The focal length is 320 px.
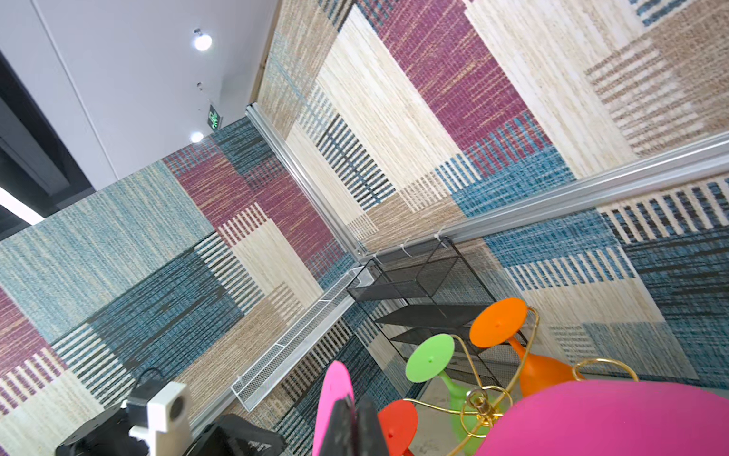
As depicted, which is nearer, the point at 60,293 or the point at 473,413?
the point at 473,413

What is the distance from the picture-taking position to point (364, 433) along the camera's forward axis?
76 mm

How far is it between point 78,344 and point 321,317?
541 mm

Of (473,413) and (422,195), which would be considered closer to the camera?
(473,413)

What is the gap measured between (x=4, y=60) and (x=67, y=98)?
421mm

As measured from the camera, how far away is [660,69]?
1.237 feet

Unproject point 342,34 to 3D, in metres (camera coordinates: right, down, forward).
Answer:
(-0.042, -0.335, 0.601)

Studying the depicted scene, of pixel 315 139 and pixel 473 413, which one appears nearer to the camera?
pixel 473 413

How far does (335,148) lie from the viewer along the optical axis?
31.98 inches

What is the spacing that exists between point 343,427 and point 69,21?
2.293 meters

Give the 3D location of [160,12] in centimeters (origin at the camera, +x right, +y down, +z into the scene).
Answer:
(-120.8, -118.9, 186.7)

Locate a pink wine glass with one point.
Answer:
[617,455]

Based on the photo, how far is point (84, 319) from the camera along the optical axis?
26.17 inches

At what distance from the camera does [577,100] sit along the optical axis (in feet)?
1.447

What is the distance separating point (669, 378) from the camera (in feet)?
1.891

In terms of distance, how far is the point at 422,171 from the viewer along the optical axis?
2.229 ft

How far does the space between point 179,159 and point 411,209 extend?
2.024 ft

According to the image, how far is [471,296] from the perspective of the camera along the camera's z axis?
0.812 metres
